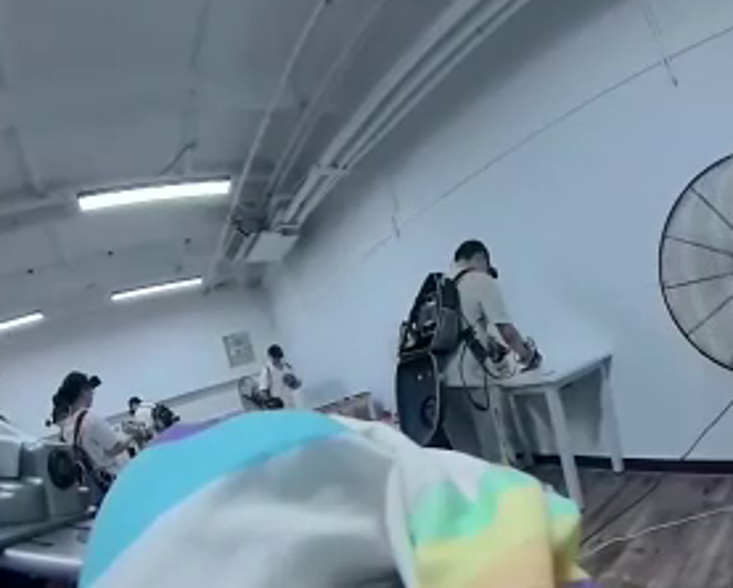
Say the depth of the point at (369, 292). No need to be exact. Tell me briefly.
=> 4.1 meters or so.
Nearer to camera: the point at (223, 287), or the point at (607, 509)? Tell me briefly.
=> The point at (607, 509).
how far is the point at (329, 104) from the point at (223, 287) in real life
No need to be exact. Tell me briefly.
=> The distance is about 3.6 meters.
Looking at this photo, what's the depth of the point at (242, 38)? No need to be exact. Tell me briefly.
=> I'd estimate 2.9 meters.
what is distance of the point at (342, 78) to the camera
No need to be exact. Tell me briefly.
=> The point at (342, 78) sits about 3.4 meters away.
The point at (329, 104) or the point at (146, 290): which one is farther away from the camera? Tell me briefly.
=> The point at (146, 290) is farther.
Length of the straight line joining the point at (342, 78) and the point at (146, 290)? No need to be exact. Tell me briefly.
=> My estimate is 3.7 meters.
